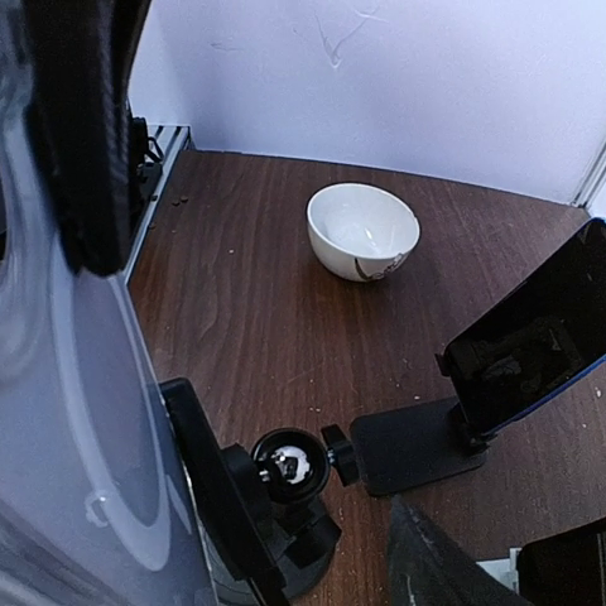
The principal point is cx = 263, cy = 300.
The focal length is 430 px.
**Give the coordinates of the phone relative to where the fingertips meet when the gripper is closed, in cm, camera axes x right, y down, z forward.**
(17.9, -5.7, 9.8)

